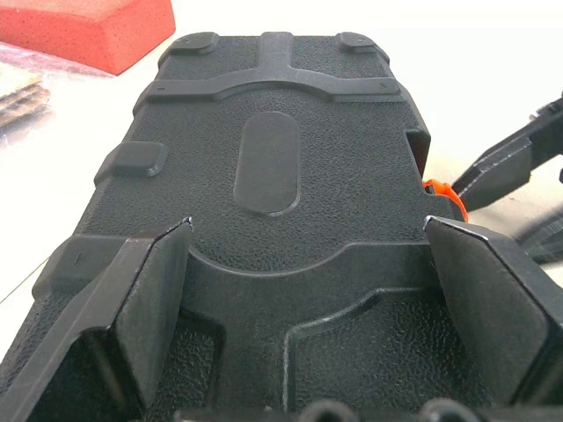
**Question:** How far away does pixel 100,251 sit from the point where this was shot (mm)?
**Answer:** 97 mm.

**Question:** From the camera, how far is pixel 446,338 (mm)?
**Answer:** 86 mm.

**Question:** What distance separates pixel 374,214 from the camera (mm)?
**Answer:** 107 mm.

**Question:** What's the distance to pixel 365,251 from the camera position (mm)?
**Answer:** 96 mm.

